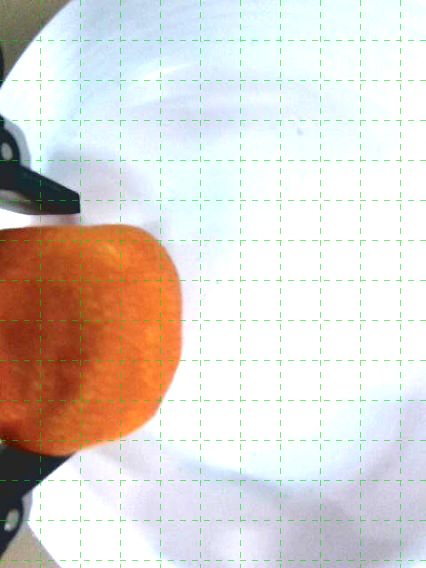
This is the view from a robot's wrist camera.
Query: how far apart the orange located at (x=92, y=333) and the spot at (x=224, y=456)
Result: 2.9 in
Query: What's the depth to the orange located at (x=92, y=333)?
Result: 4.5 in
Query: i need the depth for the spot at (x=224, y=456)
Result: 6.0 in
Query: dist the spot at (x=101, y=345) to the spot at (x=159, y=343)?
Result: 0.8 in
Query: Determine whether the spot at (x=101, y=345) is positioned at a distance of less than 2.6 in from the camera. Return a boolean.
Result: False
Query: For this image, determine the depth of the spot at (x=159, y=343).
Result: 5.1 in
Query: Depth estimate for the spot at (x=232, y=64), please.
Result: 4.7 in
